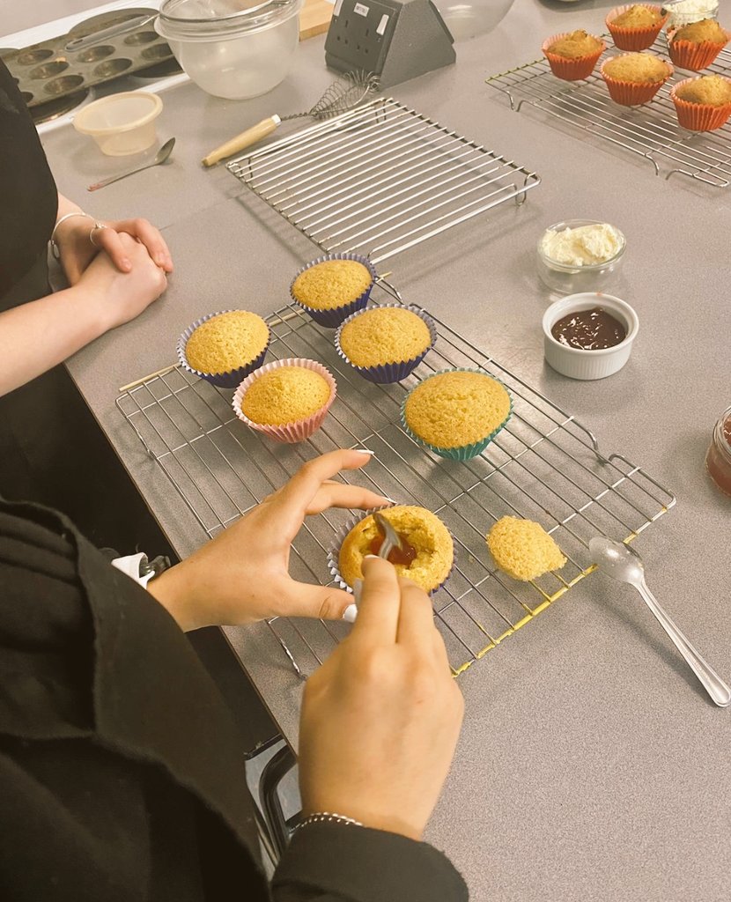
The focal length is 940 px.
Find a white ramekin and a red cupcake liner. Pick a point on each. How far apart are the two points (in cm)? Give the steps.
White ramekin: pixel (588, 358), depth: about 70.8 cm
Red cupcake liner: pixel (296, 425), depth: about 69.3 cm
Difference in the image plane: about 22.5 cm
Depth difference = 70.8 - 69.3 = 1.5 cm
Distance = sqrt(difference in the image plane^2 + depth difference^2) = sqrt(22.5^2 + 1.5^2) = 22.5 cm
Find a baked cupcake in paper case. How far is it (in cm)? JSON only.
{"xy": [410, 532], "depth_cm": 62.0}
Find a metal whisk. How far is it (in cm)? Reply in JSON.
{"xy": [321, 110], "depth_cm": 106.3}
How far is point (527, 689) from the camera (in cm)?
57.5
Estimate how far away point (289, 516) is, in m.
0.60
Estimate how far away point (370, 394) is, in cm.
74.9
